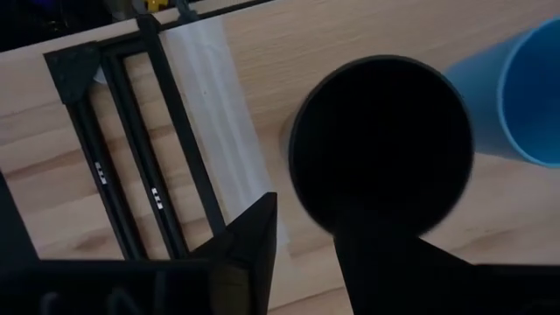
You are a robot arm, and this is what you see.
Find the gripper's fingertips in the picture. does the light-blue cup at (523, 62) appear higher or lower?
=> Higher.
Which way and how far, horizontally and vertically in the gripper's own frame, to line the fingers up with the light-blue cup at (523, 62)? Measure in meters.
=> 0.141 meters to the right, 0.053 meters up.
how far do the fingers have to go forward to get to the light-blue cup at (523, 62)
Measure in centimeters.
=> 9.0 centimeters.
